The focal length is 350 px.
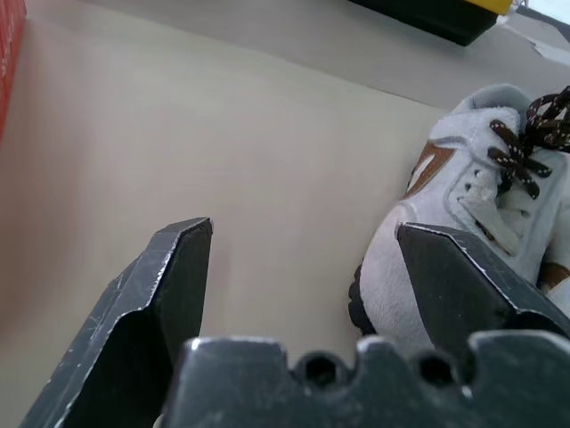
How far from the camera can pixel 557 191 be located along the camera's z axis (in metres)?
0.171

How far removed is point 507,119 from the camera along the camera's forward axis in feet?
0.584

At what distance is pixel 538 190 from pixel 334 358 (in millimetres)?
159

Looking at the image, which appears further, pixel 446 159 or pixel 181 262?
pixel 446 159

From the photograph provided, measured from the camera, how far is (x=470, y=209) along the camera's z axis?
6.17 inches

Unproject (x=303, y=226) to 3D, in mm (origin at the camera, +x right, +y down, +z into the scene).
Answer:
(12, 7, 185)

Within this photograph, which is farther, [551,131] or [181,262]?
[551,131]

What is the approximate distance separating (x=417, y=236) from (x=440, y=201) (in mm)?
74

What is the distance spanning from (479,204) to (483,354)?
12.2 cm

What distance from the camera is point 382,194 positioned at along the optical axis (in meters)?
0.212

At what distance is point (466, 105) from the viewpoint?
20.6cm

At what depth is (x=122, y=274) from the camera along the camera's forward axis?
6.9cm

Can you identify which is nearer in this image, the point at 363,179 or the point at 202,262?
the point at 202,262

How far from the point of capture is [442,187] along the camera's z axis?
0.166 meters

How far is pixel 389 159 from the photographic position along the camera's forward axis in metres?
0.228

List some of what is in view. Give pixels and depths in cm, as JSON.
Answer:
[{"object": "whitish shoe", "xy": [463, 201], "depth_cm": 15.8}]

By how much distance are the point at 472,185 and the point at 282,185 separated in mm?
94

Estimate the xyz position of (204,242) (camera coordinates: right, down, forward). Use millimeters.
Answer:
(-20, 8, 94)
